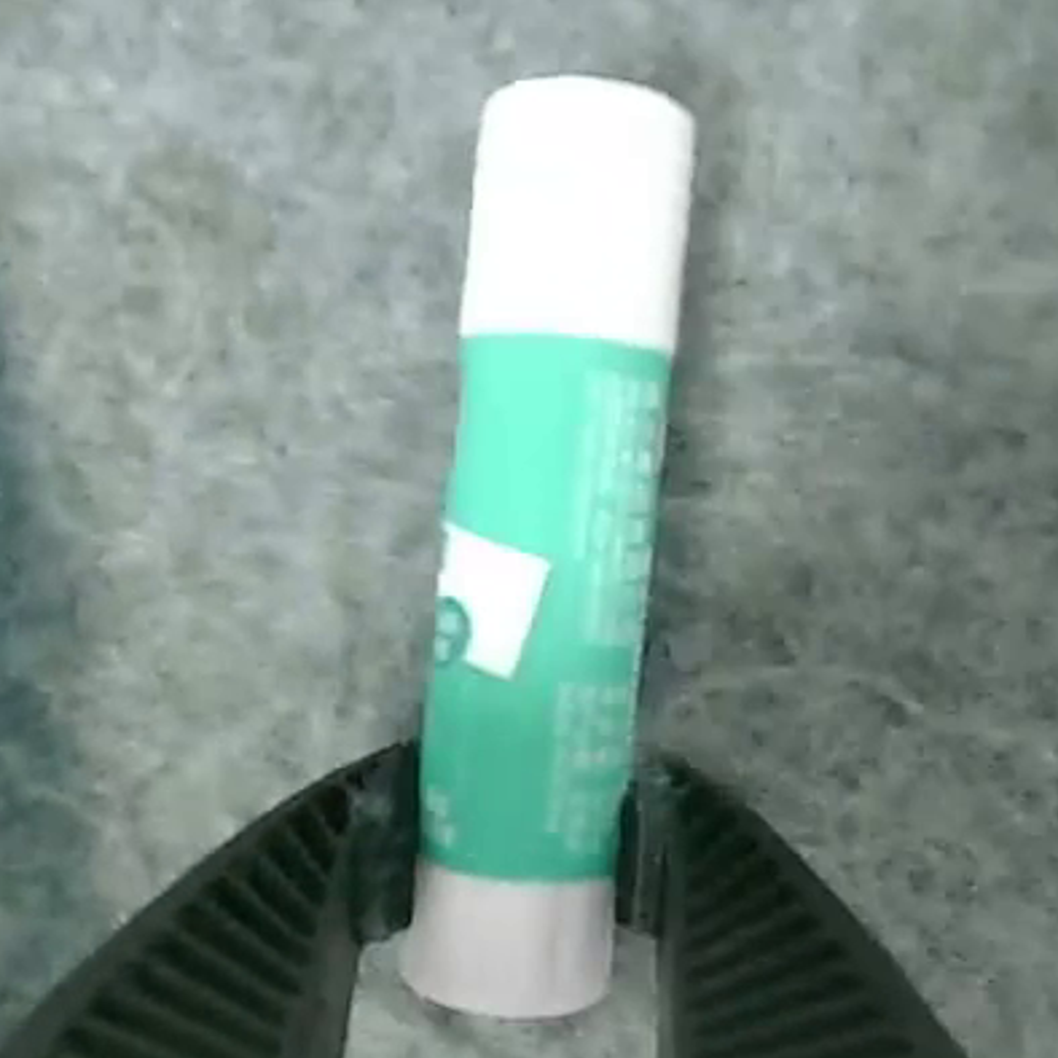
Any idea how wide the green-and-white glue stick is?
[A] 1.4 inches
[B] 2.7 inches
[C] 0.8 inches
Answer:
[C] 0.8 inches
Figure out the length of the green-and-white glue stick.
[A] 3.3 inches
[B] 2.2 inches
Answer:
[A] 3.3 inches
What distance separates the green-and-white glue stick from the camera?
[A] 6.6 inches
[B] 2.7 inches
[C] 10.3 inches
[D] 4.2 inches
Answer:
[D] 4.2 inches
